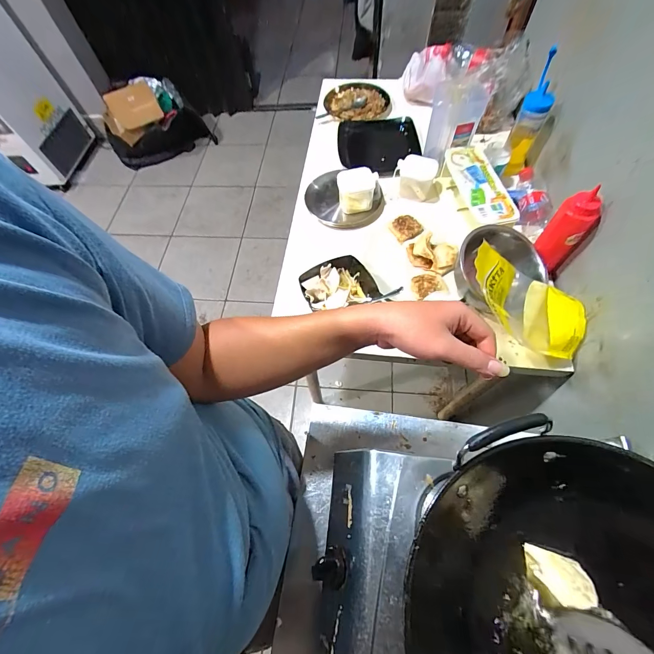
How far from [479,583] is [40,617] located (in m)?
0.386

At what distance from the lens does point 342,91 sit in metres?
1.036

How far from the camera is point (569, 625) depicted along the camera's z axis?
297 millimetres

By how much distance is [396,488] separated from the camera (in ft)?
1.333

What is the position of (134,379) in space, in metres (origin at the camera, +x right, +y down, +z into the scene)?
(-0.125, 0.034, 0.210)

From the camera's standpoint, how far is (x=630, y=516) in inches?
12.83

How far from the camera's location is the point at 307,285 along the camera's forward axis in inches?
27.03

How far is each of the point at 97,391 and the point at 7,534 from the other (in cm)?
7.0

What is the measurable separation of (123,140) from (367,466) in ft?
7.647

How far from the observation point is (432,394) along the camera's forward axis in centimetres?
135.3

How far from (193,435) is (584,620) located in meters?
0.389

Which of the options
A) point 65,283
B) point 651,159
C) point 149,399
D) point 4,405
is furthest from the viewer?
point 651,159

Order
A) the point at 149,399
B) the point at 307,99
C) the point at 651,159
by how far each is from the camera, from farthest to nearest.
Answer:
the point at 307,99 → the point at 651,159 → the point at 149,399

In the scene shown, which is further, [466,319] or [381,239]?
[381,239]

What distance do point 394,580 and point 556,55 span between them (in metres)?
0.999

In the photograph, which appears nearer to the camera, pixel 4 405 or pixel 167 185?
pixel 4 405

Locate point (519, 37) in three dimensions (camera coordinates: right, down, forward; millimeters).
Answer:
(563, -846, 946)

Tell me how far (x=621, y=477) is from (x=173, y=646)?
0.420 m

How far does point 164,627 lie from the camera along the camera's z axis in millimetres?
214

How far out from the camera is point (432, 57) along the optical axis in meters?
0.984

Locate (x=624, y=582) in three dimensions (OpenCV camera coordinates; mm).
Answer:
(298, 256, 324)

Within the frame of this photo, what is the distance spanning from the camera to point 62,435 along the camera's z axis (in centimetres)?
16.4

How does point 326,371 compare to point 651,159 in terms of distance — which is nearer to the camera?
point 651,159
